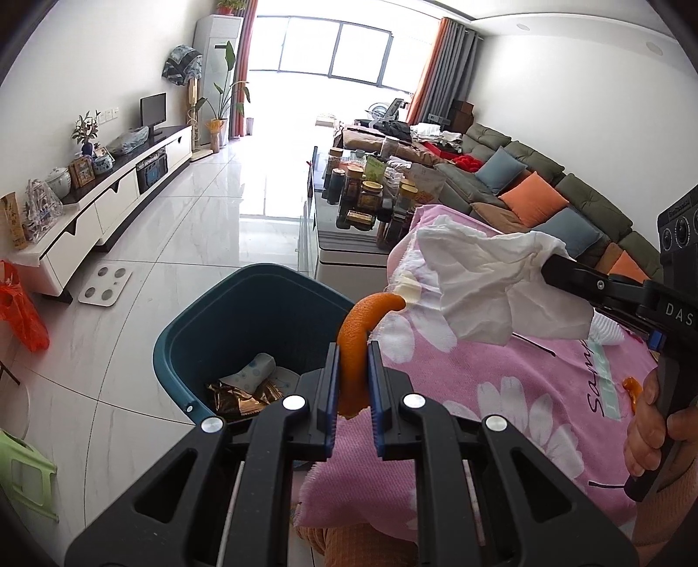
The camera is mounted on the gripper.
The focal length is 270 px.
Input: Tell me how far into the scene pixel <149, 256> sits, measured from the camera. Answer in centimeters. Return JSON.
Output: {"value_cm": 109.5}
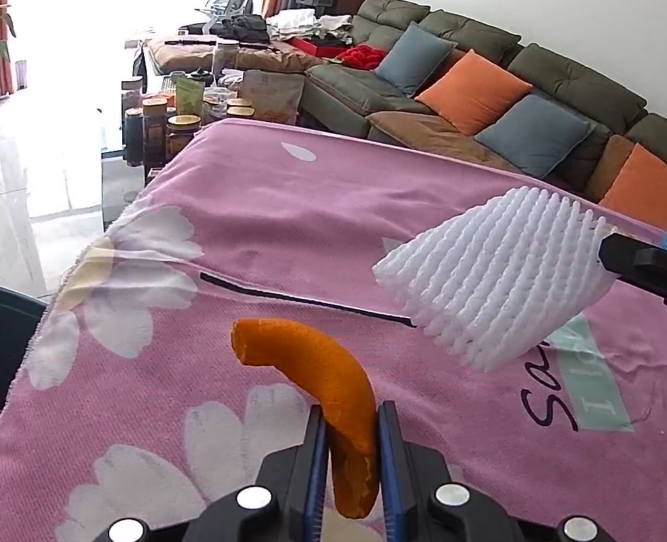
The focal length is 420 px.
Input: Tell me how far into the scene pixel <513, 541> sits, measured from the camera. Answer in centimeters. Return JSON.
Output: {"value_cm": 5.8}
